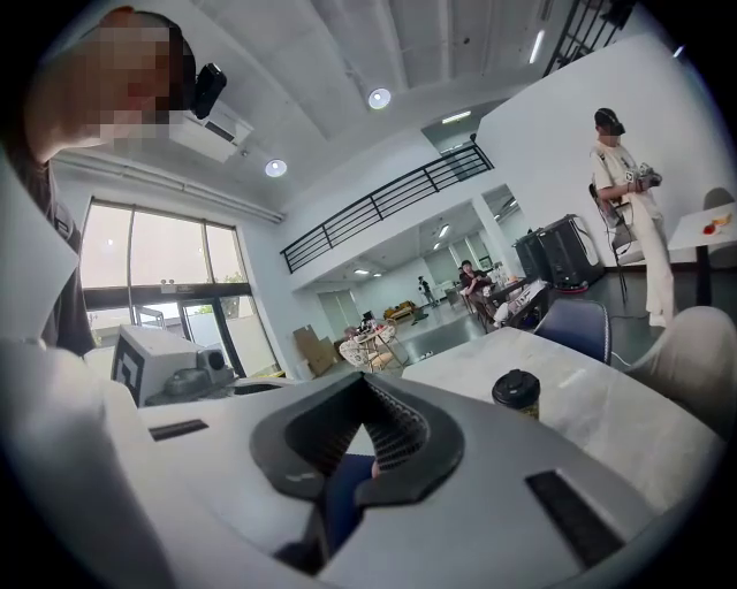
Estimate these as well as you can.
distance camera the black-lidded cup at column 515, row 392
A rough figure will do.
That's 0.21m.
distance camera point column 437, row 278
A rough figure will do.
That's 6.55m.
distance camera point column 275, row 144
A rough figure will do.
That's 3.49m.
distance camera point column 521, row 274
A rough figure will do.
That's 3.16m.
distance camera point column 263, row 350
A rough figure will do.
That's 3.60m.
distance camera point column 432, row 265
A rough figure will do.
That's 6.57m.
